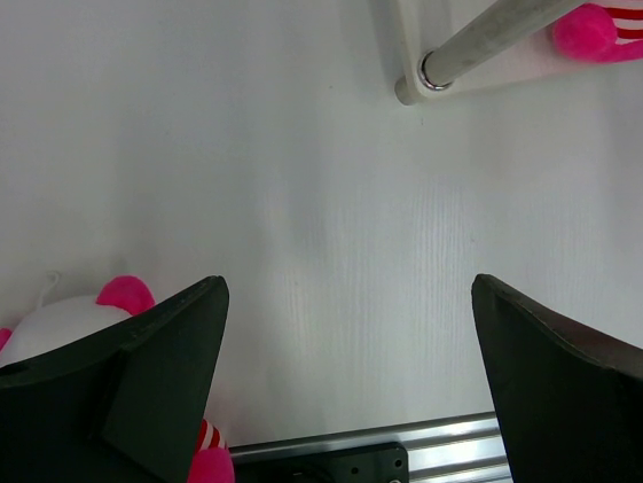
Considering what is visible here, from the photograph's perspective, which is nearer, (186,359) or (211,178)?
(186,359)

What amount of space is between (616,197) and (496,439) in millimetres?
267

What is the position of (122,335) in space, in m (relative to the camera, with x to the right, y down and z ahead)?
(-0.042, 0.020, 0.097)

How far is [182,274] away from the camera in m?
0.37

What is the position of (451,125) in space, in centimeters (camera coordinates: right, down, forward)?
(11.7, -10.5, 39.6)

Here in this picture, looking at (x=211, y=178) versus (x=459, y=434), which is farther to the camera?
(x=459, y=434)

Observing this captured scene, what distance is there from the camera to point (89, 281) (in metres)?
0.36

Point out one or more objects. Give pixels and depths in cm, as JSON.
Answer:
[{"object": "shelved pink toy", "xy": [626, 23], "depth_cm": 29.2}]

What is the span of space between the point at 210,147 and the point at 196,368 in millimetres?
271

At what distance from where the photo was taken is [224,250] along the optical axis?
1.224 feet

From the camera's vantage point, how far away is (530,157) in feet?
1.35

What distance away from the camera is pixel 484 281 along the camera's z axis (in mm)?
135

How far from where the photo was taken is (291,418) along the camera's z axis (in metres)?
0.39

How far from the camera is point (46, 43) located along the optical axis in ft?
1.12

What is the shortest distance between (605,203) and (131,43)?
17.85 inches

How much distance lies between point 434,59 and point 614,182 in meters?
0.26

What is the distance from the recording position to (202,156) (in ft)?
1.20

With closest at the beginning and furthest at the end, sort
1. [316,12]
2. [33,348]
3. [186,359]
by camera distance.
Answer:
[186,359] → [33,348] → [316,12]
